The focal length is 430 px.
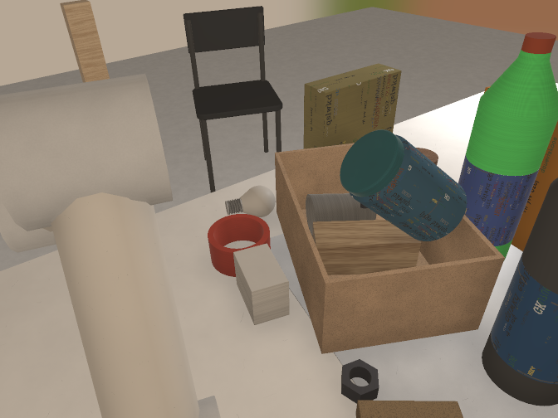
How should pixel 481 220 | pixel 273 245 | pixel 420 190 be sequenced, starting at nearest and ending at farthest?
pixel 420 190 < pixel 481 220 < pixel 273 245

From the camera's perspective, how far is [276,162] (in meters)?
0.685

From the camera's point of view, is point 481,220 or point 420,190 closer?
point 420,190

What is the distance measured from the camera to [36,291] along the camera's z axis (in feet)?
2.026

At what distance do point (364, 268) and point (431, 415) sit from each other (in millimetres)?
225

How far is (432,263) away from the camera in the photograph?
0.635 metres

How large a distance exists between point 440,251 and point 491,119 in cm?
18.6

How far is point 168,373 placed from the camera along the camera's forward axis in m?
0.273

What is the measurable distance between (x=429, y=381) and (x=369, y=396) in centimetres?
7.8

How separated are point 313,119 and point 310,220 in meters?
0.166

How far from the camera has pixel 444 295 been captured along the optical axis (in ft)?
1.646

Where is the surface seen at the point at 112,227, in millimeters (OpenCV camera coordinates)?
(-99, 11, 249)

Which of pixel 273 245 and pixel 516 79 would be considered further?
pixel 273 245

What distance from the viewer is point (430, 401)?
445mm

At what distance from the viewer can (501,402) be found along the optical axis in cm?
47.4

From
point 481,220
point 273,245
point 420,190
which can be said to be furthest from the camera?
point 273,245

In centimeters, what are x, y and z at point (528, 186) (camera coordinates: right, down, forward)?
(31.7, -2.9, 56.8)

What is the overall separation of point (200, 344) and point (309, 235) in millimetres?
196

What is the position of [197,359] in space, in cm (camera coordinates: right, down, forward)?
(-10.1, 18.5, 52.1)

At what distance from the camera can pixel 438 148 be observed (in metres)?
0.947

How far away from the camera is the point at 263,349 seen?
53.2cm

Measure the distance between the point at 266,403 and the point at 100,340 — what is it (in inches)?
10.75
